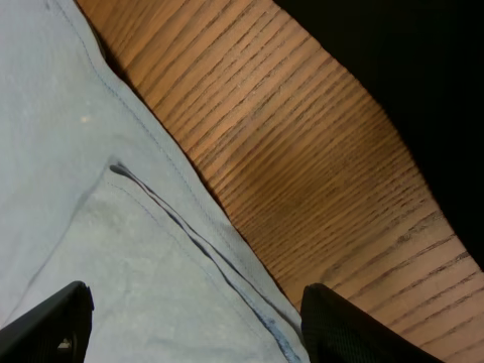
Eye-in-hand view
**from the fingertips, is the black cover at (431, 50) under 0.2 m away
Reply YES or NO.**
YES

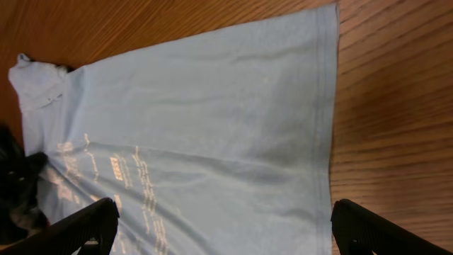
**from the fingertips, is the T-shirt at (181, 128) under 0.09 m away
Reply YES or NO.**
NO

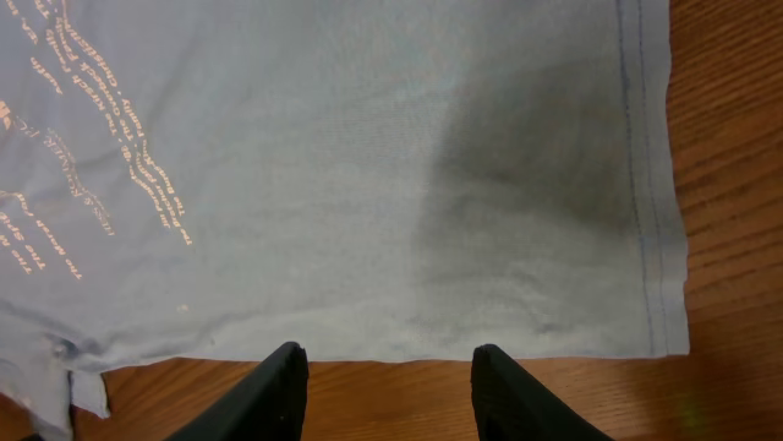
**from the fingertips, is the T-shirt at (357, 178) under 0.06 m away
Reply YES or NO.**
NO

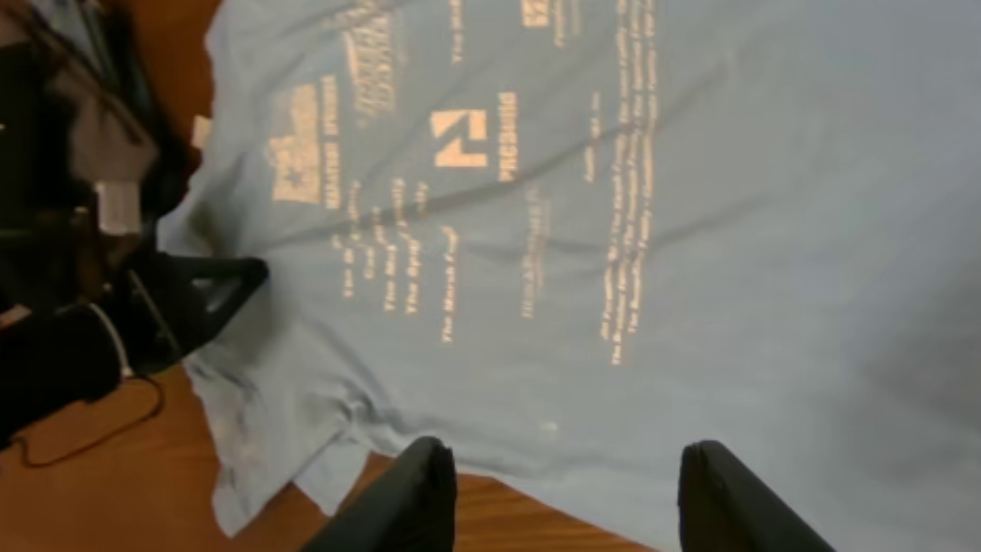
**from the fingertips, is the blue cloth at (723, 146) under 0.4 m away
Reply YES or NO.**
YES

